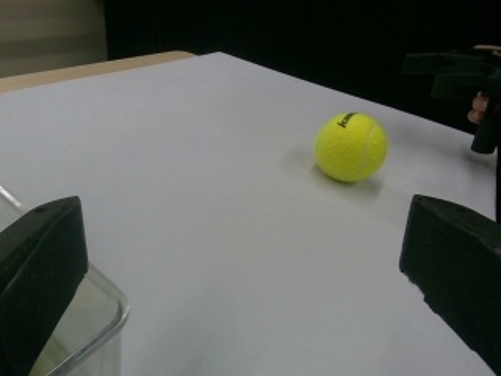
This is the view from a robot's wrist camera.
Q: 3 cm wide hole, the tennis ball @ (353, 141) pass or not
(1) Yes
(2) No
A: 2
